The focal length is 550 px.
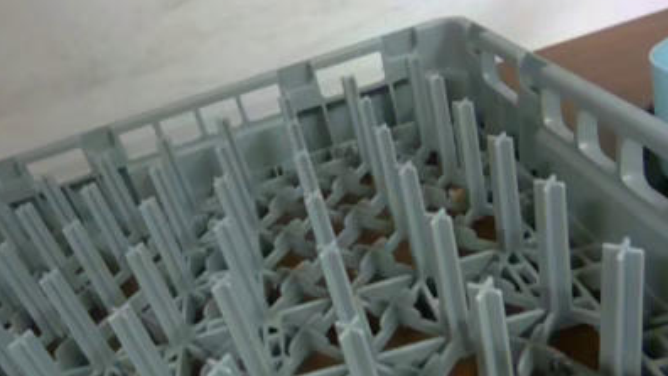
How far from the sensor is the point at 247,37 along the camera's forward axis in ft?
1.87

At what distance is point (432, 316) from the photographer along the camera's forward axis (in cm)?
31.8

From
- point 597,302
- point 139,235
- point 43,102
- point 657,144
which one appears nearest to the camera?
point 657,144

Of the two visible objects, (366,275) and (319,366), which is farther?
(366,275)

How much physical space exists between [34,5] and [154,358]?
422mm

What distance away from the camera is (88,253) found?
0.36m

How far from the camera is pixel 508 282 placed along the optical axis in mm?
322

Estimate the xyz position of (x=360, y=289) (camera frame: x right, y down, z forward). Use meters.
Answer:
(0.015, 0.063, 0.341)

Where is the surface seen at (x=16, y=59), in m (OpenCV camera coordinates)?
(-0.333, -0.135, 0.543)

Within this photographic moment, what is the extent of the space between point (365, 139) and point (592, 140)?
0.607 ft

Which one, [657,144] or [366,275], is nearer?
[657,144]

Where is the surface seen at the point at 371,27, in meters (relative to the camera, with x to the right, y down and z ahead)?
(0.038, -0.169, 0.588)

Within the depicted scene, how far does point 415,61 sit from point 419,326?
0.855 feet

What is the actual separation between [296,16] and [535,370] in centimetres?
42.1

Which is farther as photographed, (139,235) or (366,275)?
(139,235)

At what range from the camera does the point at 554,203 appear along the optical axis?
26.4 cm

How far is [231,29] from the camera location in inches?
22.23

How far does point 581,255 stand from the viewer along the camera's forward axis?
0.33m

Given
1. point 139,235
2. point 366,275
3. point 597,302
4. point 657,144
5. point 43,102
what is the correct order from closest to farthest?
point 657,144 → point 597,302 → point 366,275 → point 139,235 → point 43,102

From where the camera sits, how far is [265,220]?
0.44m

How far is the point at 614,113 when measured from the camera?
28.9cm

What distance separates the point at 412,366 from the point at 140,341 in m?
0.14

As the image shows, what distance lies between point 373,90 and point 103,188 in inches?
10.21
